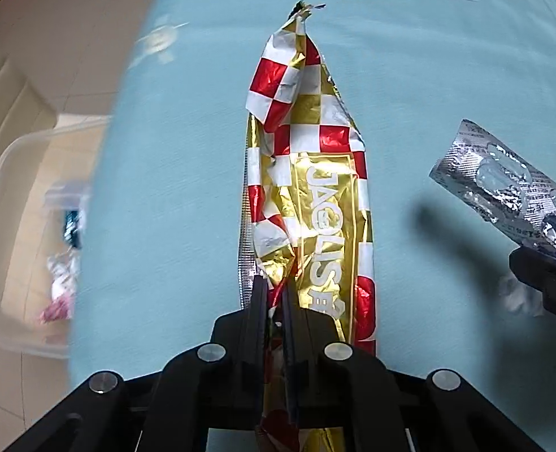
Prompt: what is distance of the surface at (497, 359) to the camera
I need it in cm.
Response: around 16.5 centimetres

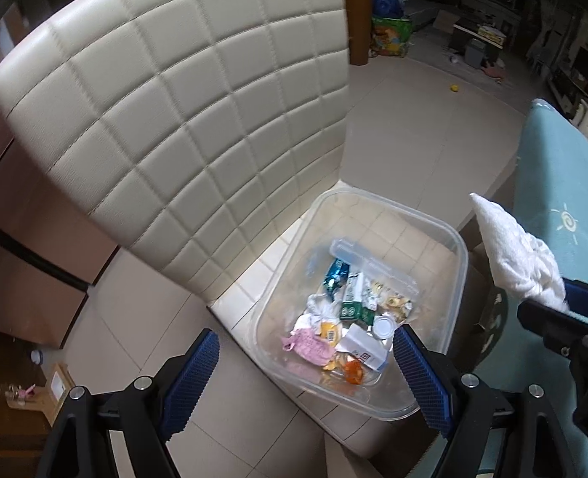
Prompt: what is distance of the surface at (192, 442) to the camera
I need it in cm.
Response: around 68.7 centimetres

